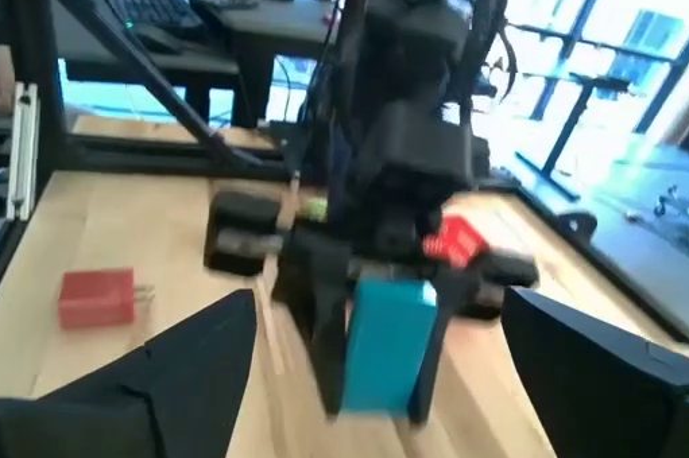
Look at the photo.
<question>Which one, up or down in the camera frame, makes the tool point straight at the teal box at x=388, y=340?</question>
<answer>Down</answer>
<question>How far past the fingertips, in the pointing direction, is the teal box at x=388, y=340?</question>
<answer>68 mm</answer>
